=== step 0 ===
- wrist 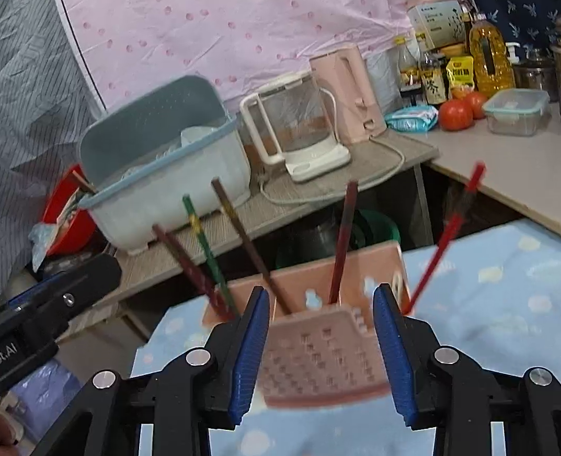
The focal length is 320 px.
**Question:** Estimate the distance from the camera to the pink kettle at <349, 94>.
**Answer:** Approx. 71.2 cm

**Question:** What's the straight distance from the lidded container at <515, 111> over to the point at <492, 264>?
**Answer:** Approx. 38.7 cm

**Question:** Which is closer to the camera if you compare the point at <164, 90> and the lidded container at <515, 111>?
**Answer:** The lidded container at <515, 111>

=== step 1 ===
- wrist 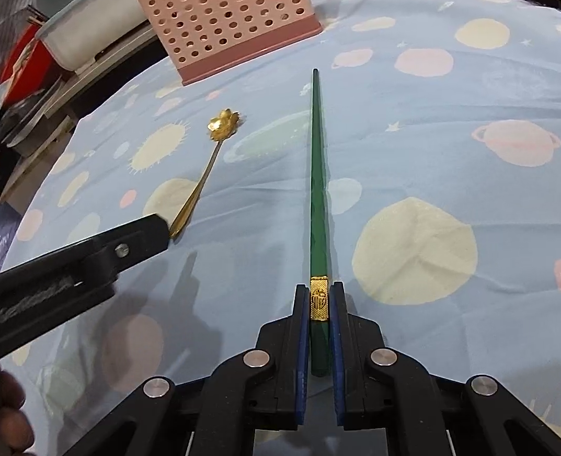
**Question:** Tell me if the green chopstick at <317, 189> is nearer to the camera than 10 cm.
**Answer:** Nope

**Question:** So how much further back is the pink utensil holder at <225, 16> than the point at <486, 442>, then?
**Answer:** Approx. 25.9 cm

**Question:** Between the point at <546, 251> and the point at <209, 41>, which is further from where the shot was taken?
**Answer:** The point at <209, 41>

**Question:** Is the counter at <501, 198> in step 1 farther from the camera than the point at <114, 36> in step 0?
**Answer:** Nope

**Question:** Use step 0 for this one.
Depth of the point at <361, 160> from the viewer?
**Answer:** Approx. 68.0 cm

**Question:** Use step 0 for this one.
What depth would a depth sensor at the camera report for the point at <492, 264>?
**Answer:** Approx. 37.2 cm

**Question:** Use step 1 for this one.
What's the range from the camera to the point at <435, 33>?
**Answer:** Approx. 23.1 cm

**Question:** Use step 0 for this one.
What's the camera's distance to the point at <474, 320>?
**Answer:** Approx. 31.5 cm

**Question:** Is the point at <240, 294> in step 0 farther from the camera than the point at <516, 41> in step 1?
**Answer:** Yep

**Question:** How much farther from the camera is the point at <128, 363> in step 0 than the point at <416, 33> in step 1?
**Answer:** 51.6 cm

